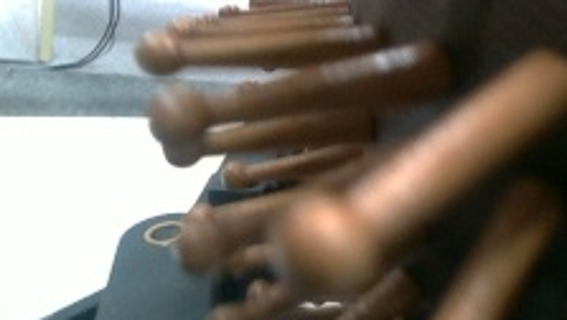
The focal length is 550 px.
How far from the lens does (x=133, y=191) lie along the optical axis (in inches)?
11.72

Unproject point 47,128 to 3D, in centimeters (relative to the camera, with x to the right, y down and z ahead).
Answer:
(-13.0, -1.8, 32.9)

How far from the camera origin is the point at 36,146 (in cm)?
31.5

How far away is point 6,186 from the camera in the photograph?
0.934ft

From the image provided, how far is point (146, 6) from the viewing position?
150.7cm

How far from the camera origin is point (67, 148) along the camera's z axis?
31.6cm

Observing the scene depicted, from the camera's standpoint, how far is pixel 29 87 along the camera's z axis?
1.412m

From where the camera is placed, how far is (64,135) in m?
0.326

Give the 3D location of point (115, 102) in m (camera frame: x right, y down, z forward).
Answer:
(-0.413, -0.146, 1.455)

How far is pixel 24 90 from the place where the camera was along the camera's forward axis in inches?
55.17

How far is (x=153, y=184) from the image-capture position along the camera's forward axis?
306mm

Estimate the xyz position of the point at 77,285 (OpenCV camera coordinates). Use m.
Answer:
(-0.082, 0.051, 0.240)
